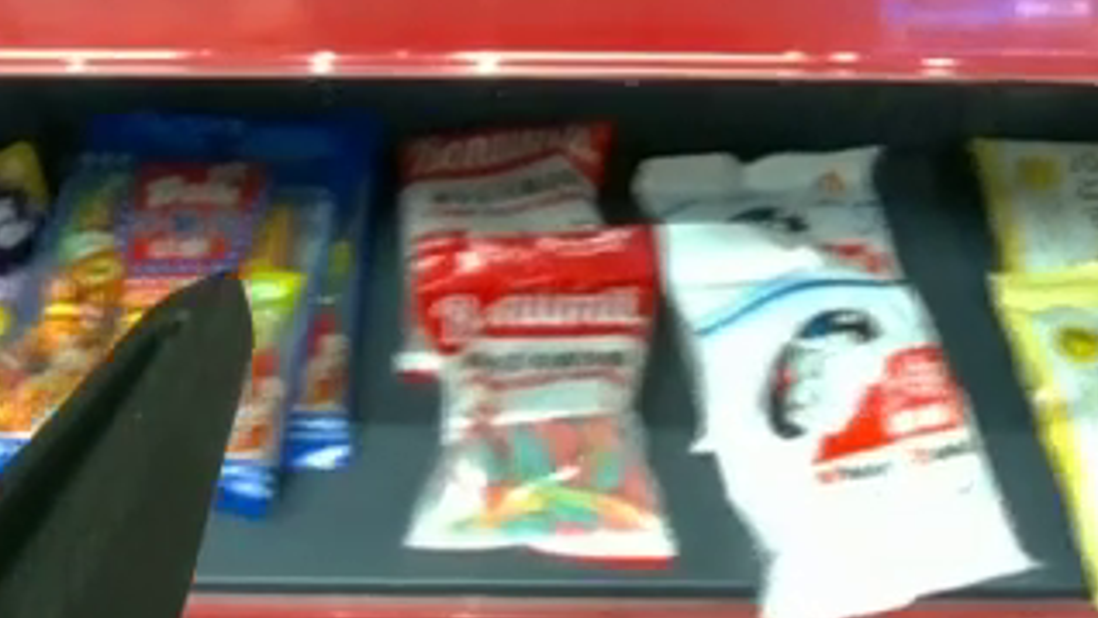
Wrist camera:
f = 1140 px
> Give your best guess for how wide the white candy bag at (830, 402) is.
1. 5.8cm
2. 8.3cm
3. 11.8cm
3.
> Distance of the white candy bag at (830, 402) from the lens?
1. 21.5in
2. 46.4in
1.
